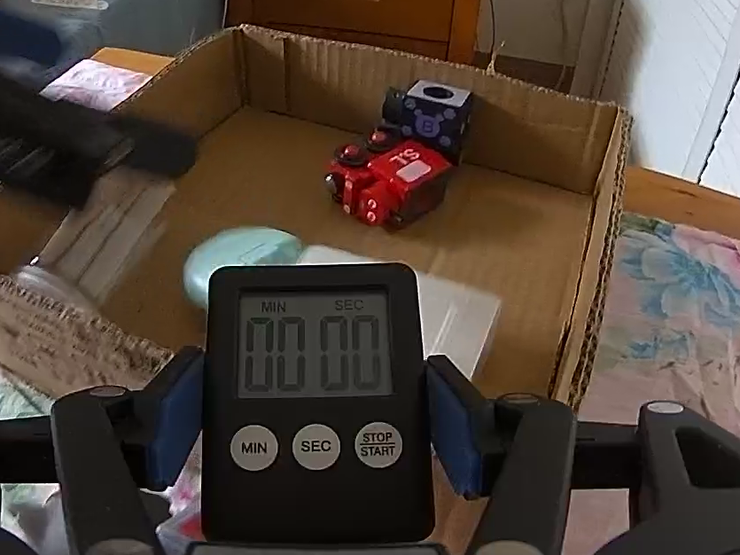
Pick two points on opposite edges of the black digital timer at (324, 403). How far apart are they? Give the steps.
True size ≈ 4.1 cm
Edges: (203, 405), (426, 403)
Size in pixels = sqrt((426 - 203)^2 + (405 - 403)^2) = 223 px
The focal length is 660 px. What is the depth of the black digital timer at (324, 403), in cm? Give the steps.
Depth = focal length * true size / size in pixels = 660 * 4.1 / 223 = 12.1 cm
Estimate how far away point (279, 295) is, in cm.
12.6
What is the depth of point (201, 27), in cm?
114.5
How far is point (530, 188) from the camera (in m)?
0.377
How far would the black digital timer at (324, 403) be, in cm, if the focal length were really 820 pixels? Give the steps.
Depth = focal length * true size / size in pixels = 820 * 4.1 / 223 = 15.1 cm
